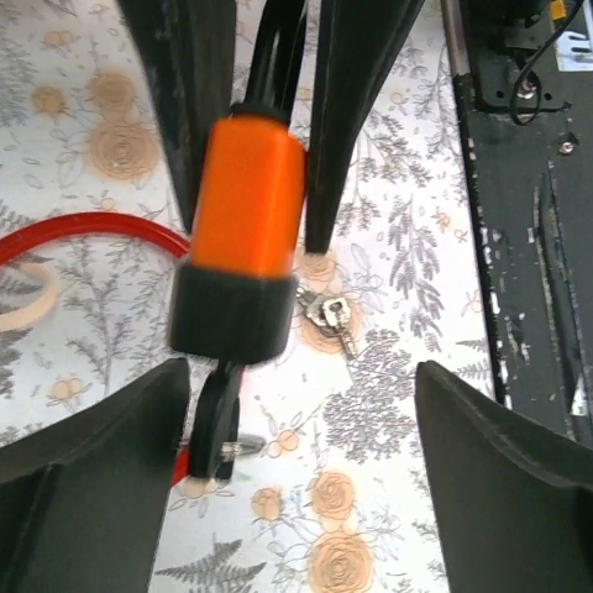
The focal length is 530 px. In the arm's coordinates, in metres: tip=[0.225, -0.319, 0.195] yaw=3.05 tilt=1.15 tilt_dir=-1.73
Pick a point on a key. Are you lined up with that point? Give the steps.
Key: pixel (335, 305)
Going straight down, the gripper lands at: (256, 412)
Offset right in the picture ~ 0.048 m
Offset up in the picture ~ 0.068 m
Picture right, in the arm's axes = (cos(yaw), sin(yaw)) = (cos(3.05), sin(3.05)) = (-0.996, 0.091)
Picture up, in the arm's axes = (-sin(yaw), cos(yaw)) = (-0.091, -0.996)
Move = offset right * picture right + offset up * picture up = 0.048 * (-0.996, 0.091) + 0.068 * (-0.091, -0.996) = (-0.054, -0.063) m
Goal = tip + move = (0.225, -0.319) + (-0.054, -0.063) = (0.171, -0.382) m
Length of the move = sqrt((-0.054)**2 + (-0.063)**2) = 0.083 m
Lined up (within 0.02 m)? 0.083 >= 0.02, so no
